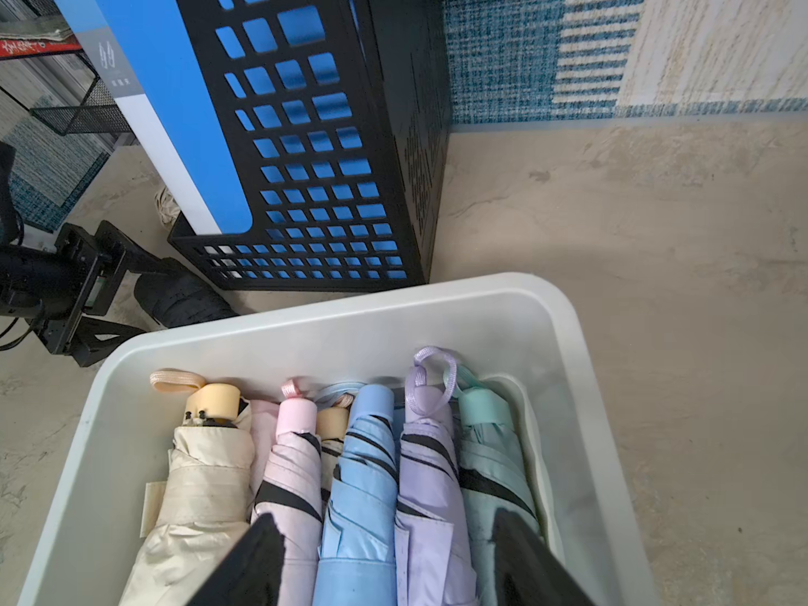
### To aim straight at the umbrella at (354, 600), how far up or down in the gripper's frame should the gripper travel, in mm? Positive means down.
118

### What is the lateral distance, with direction, from the gripper tips to the umbrella at (354, 600), in mm? Count right as positive.
-18

### Which way, and how far, should the hand shift sideways to be centered on the storage box at (503, 320), in mm? Use signs: + is right.
66

### how much further forward from fingertips to the storage box at (503, 320)
(in mm)
131

### Still short of the umbrella at (354, 600) after the jaws advance 34 millimeters straight ahead?
Yes

